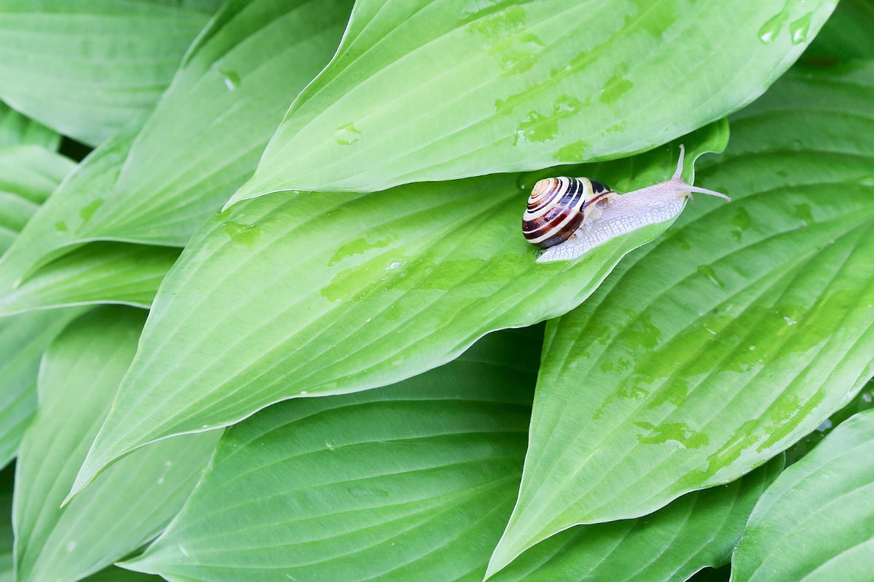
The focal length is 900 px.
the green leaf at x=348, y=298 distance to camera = 22 cm
